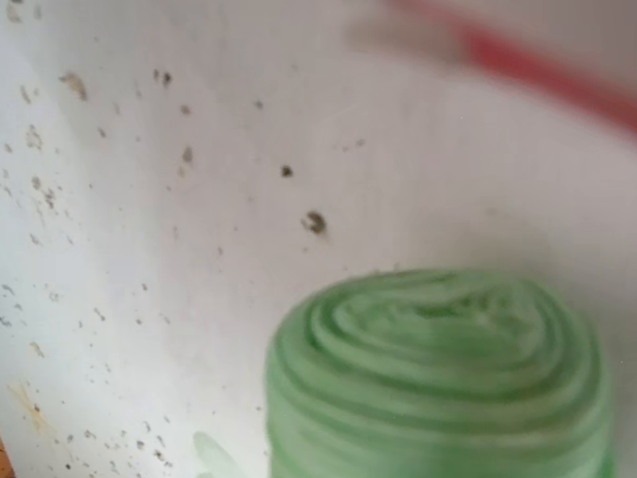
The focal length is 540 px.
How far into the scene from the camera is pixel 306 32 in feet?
0.265

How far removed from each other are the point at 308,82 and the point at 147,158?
0.052 meters

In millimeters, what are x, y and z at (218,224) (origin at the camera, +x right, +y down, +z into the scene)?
(-19, -2, 115)

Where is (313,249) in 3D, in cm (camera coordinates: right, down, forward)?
(0.0, 0.2, 9.8)

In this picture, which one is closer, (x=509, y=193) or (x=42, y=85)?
(x=509, y=193)

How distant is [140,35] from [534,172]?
0.078m

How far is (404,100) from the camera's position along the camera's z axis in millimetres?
73

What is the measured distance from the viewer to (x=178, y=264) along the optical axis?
0.132m

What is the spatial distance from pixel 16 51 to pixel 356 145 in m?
0.098

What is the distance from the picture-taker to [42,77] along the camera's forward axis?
0.460 feet

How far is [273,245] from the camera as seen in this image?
0.106 meters

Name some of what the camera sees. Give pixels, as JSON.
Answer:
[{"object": "light green roll", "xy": [437, 404]}]

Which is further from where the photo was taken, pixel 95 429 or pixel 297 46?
pixel 95 429

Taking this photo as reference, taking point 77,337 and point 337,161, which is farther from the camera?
point 77,337

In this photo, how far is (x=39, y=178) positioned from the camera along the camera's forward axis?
0.163 metres

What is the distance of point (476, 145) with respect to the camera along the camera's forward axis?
68 mm

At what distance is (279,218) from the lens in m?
0.101
